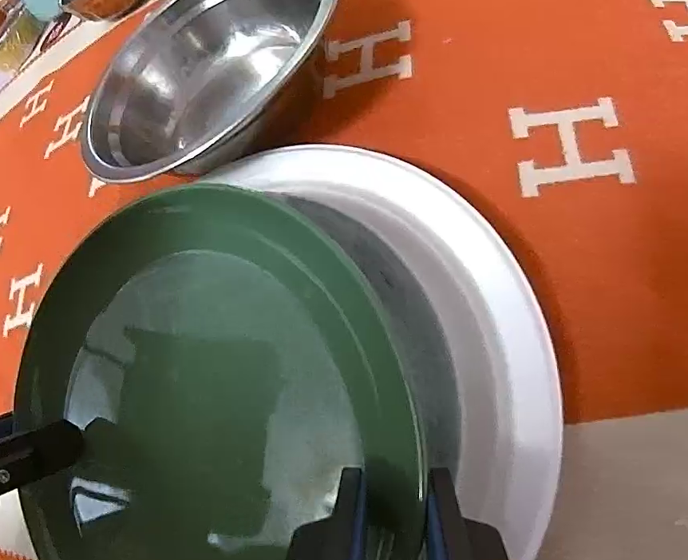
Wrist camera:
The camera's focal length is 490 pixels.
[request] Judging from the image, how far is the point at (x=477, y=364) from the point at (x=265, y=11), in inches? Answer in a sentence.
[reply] distance from the point at (x=477, y=364) to the point at (x=265, y=11) is roughly 9.1 inches
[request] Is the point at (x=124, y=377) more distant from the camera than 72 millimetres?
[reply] yes
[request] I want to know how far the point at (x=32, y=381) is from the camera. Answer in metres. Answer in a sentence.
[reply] The point at (x=32, y=381) sits 0.176 metres from the camera.
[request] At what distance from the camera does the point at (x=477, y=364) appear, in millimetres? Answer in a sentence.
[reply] The point at (x=477, y=364) lies at roughly 147 millimetres from the camera.
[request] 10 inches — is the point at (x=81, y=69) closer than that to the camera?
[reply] no
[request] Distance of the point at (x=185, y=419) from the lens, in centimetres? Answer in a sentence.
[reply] The estimated depth of the point at (x=185, y=419) from the camera is 15.8 centimetres.
